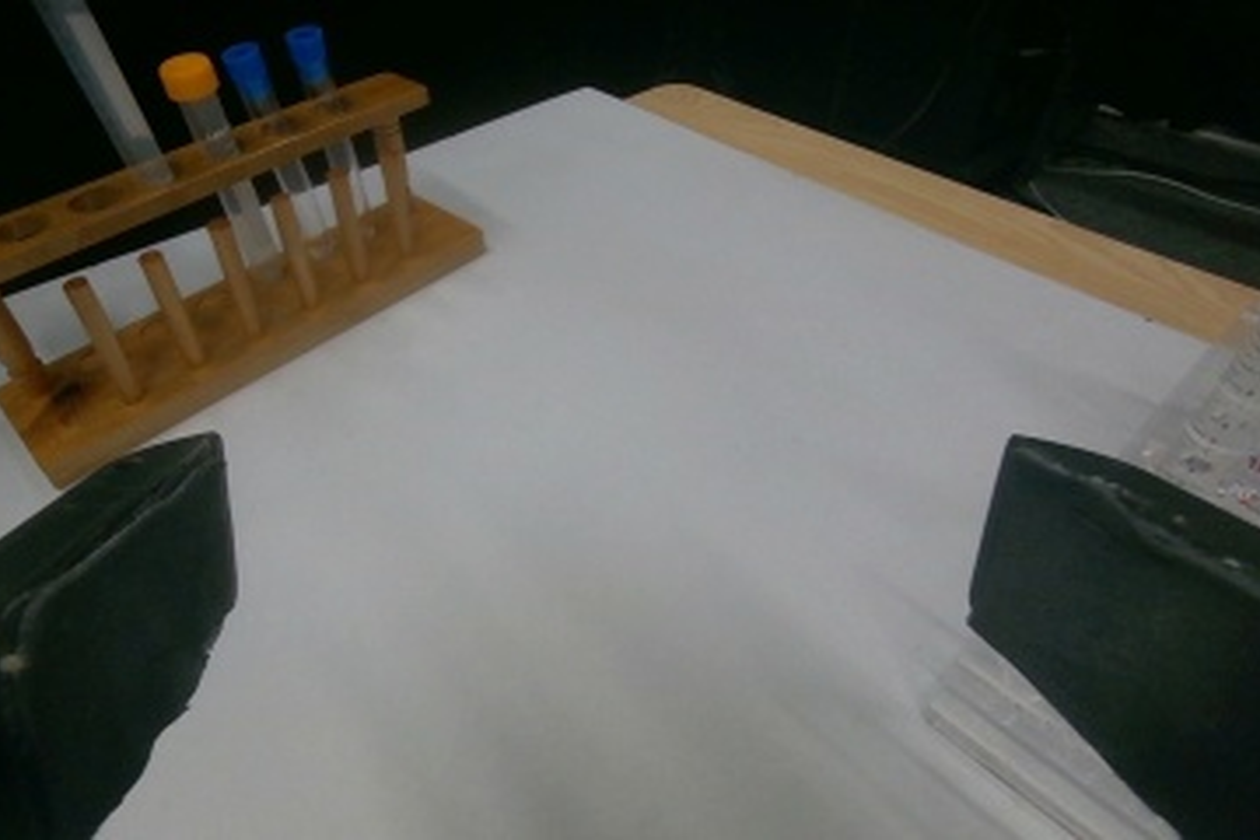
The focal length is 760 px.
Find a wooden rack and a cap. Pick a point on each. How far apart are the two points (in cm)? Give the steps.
Wooden rack: pixel (96, 400), depth ≈ 33.3 cm
Cap: pixel (187, 71), depth ≈ 30.9 cm
Difference across the image ≈ 14.3 cm
Depth difference = 33.3 - 30.9 = 2.4 cm
Straight-line distance = √(difference across the image² + depth difference²) = √(14.3² + 2.4²) = 14.5 cm
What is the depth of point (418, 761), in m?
0.23
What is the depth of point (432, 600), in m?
0.27
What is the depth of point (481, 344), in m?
0.37
